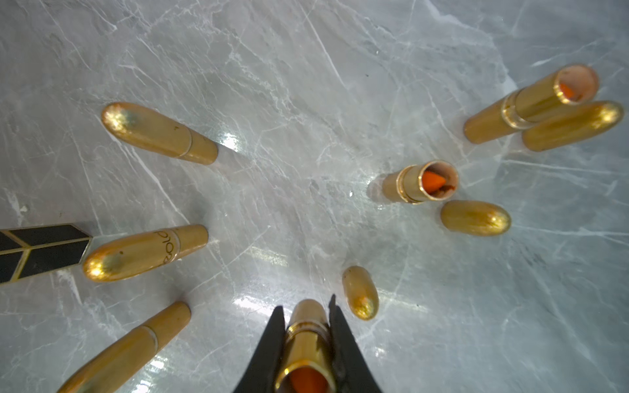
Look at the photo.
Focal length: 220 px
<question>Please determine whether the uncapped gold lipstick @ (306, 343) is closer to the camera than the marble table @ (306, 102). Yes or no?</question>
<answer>Yes</answer>
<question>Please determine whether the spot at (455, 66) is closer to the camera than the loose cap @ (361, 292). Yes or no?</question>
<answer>No</answer>
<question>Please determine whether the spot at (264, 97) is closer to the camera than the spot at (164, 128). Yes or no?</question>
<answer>No</answer>
